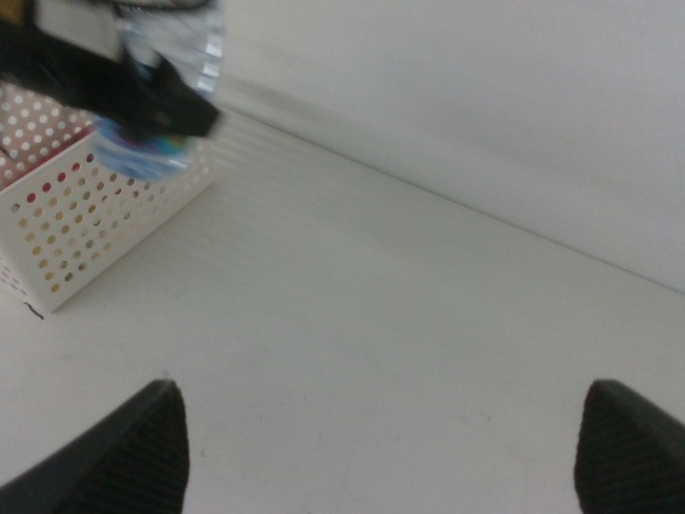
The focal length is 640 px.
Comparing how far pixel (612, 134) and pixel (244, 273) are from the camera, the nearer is pixel (612, 134).
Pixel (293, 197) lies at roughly 70.0 cm from the camera.
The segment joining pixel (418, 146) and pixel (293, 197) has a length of 14.5 cm.
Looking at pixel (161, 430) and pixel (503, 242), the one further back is pixel (503, 242).
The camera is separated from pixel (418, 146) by 67.0 cm.
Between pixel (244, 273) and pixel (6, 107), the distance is 29.9 cm.
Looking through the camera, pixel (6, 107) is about 65.4 cm away.
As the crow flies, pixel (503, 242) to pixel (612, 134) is 15.1 cm.
